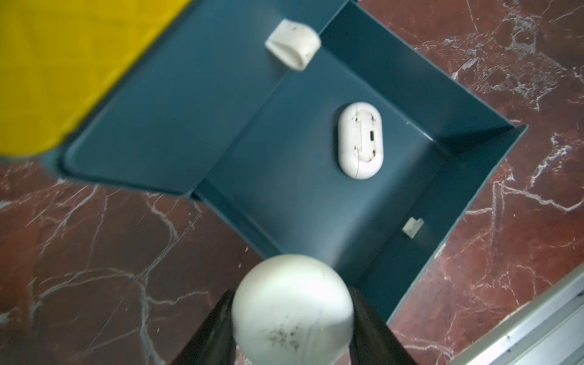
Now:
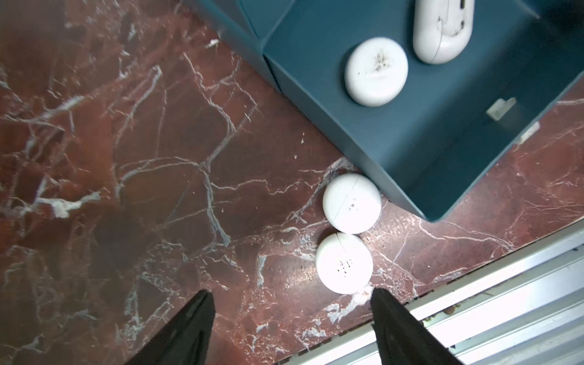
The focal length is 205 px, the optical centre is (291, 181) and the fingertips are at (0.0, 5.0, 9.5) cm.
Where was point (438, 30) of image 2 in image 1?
[355, 156]
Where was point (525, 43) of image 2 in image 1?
[427, 162]
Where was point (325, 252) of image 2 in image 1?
out of view
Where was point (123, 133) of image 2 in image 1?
[51, 242]
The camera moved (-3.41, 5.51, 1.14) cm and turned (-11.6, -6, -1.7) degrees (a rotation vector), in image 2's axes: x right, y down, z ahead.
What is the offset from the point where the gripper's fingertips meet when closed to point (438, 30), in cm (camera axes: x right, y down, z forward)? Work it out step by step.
In image 1: (355, 156)
Lens distortion: small
Without the rotation = (355, 156) rotated by (11.6, 6, 1.7) degrees = (385, 113)
Parallax in y = 113 - 30 = 83 px
Pixels from centre = 113 - 181 = -68 px
Depth = (focal length * move down - pixels from centre * move ahead) / parallax = (205 * 5.51 - (-68) * 1.14) / 83 = (1129.55 - (-77.52)) / 83 = 1207.07 / 83 = 14.5 cm
Right of the camera ≈ 10.4 cm
Down from the camera ≈ -10.0 cm
Offset = (right, down, depth) - fingertips = (10.4, -10.0, 14.5) - (0.0, 5.0, 9.5) = (10.4, -15.0, 5.0) cm
Between the fingers? no
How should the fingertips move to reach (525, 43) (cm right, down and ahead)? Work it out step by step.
In image 1: (427, 162)
Lens distortion: small, but non-square pixels can throw off triangulation
Depth ≈ 16.8 cm
Right of the camera ≈ 19.3 cm
Down from the camera ≈ -10.7 cm
Offset = (right, down, depth) - fingertips = (19.3, -10.7, 16.8) - (0.0, 5.0, 9.5) = (19.3, -15.7, 7.3) cm
Between the fingers? no
